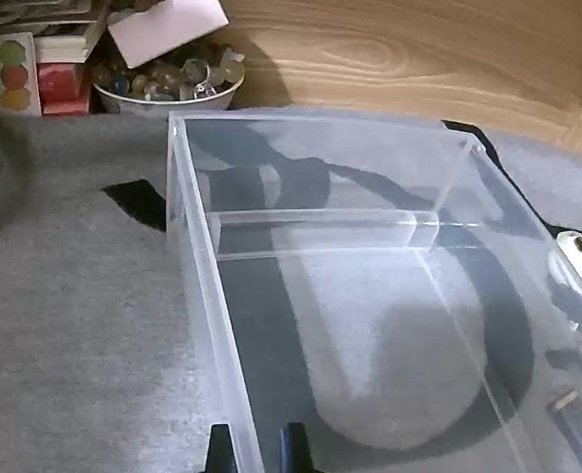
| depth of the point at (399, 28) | 39.2 centimeters |
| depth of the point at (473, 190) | 24.2 centimeters |
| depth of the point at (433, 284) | 26.2 centimeters |
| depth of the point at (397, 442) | 18.3 centimeters |
